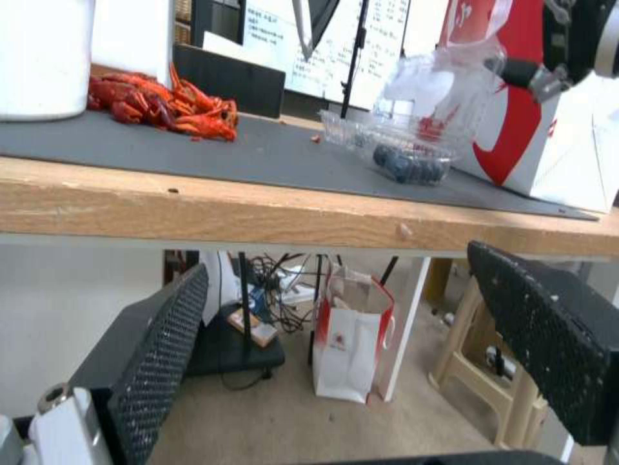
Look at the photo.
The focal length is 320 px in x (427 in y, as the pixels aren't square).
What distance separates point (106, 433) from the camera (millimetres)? 70 millimetres
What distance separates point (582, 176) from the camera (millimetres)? 480 millimetres
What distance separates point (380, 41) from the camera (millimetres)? 2637 millimetres
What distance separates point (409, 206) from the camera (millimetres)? 295 millimetres
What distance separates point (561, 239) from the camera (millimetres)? 360 millimetres
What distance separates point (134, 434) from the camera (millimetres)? 74 millimetres
